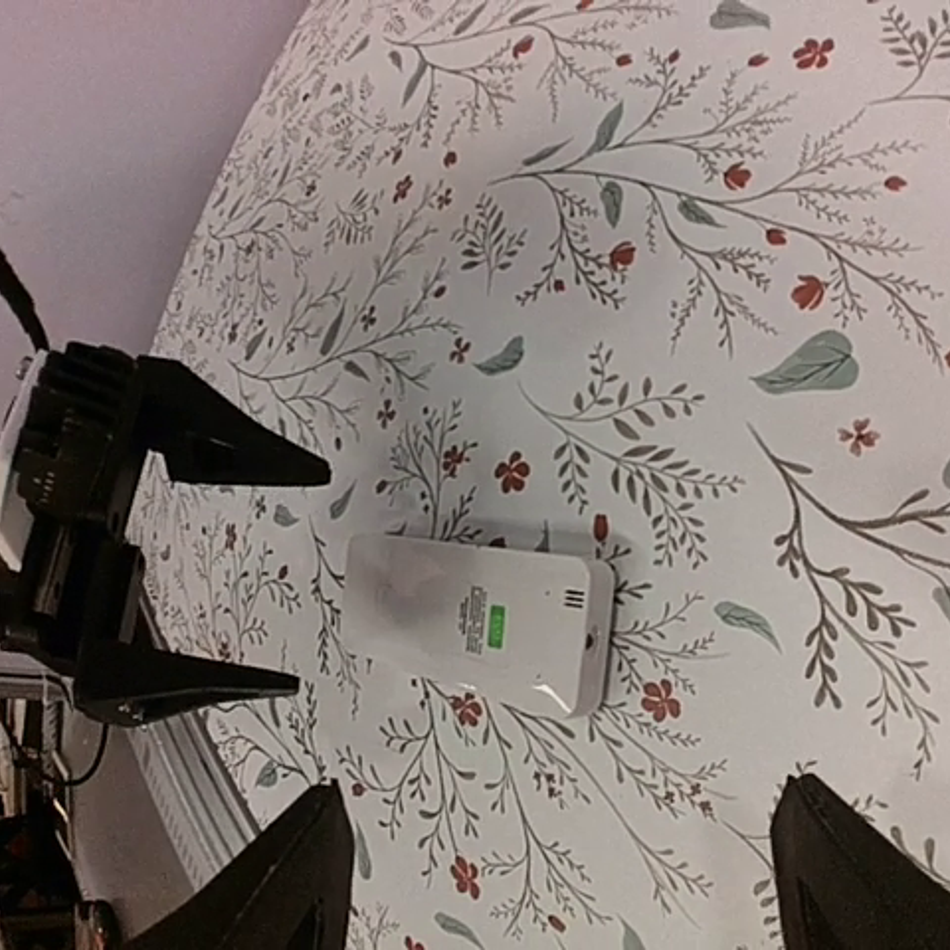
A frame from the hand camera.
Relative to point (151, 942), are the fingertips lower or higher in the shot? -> Higher
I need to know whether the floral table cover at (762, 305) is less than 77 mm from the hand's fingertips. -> No
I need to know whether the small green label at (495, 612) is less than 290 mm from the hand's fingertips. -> Yes
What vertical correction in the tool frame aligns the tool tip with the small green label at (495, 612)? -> 55 mm down
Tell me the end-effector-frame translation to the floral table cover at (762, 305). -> 67 mm right, 49 mm up, 147 mm forward
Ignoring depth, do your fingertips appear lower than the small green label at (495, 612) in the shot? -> Yes
